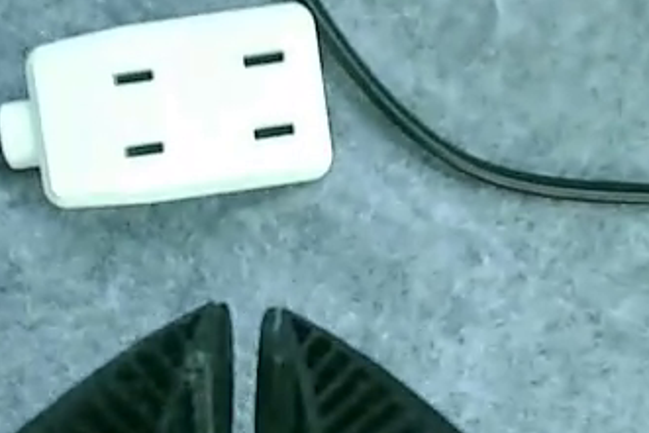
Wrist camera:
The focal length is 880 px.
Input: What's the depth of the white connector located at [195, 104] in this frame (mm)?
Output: The white connector located at [195, 104] sits about 150 millimetres away.
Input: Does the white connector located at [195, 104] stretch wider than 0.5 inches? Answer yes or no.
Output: Yes
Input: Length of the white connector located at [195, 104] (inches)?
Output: close to 2.3 inches
